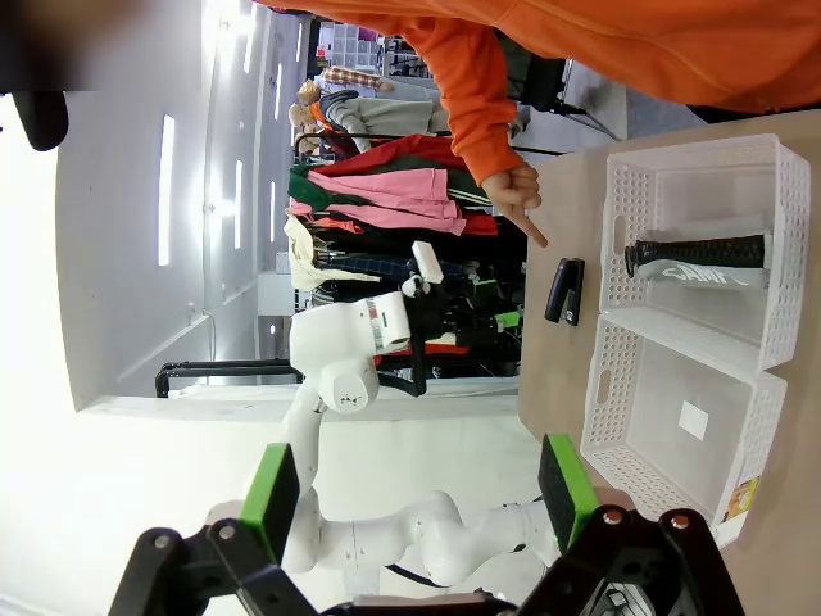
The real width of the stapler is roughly 0.055 meters.
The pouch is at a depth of 0.389 meters.
